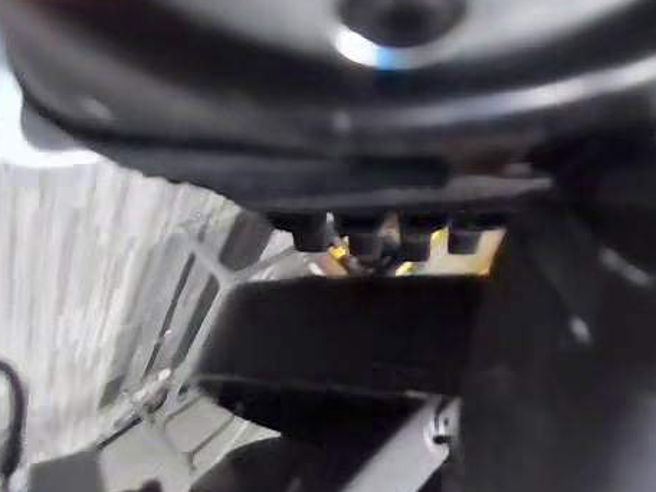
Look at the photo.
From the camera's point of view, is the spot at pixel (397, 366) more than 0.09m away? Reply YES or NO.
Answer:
YES.
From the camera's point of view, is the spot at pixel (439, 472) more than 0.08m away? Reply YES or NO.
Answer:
YES.
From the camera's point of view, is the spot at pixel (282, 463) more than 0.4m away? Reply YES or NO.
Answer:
NO.
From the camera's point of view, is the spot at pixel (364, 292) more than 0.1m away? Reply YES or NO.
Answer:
YES.
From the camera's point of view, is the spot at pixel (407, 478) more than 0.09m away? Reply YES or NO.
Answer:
YES.
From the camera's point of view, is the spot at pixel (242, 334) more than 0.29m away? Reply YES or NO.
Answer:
NO.
